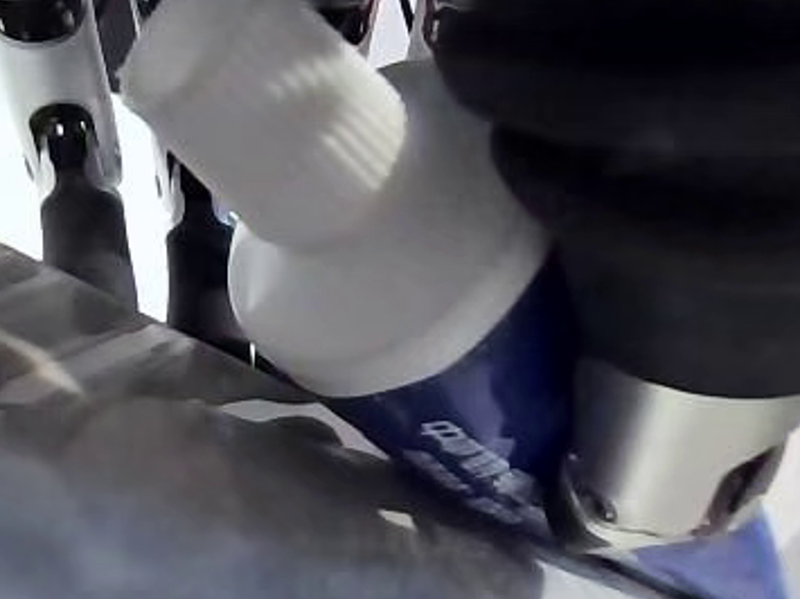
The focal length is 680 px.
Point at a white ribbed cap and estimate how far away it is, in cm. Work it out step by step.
Position in the image: (260, 97)
Endpoints: (162, 2), (369, 203)
Size in the image = sqrt((369 - 162)^2 + (203 - 2)^2) = 289 px
Real size: about 2.6 cm
Distance from the camera = focal length * real size / size in the image = 680 * 2.6 / 289 = 6.1 cm
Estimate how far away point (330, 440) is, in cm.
8.8
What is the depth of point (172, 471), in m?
0.10
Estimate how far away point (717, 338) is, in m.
0.06
